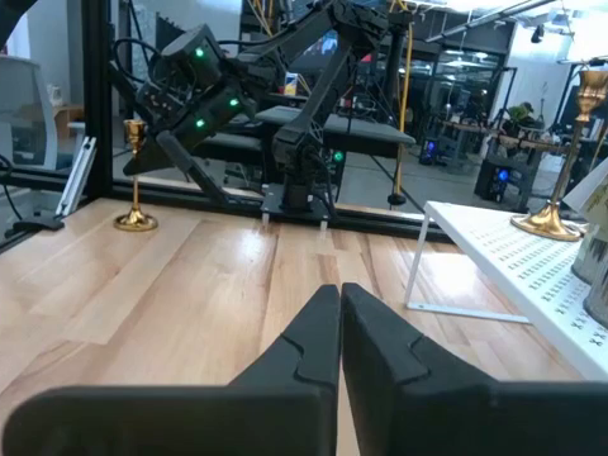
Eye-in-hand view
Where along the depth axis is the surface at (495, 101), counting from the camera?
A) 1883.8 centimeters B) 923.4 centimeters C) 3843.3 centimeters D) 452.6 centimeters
D)
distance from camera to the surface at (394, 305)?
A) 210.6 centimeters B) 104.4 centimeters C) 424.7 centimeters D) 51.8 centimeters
D)
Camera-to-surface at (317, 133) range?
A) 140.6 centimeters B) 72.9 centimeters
B)
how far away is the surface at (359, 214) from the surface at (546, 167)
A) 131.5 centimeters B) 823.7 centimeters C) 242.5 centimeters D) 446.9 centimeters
D)
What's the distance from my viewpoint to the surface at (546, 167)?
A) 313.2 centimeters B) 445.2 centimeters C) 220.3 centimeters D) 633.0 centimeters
B)
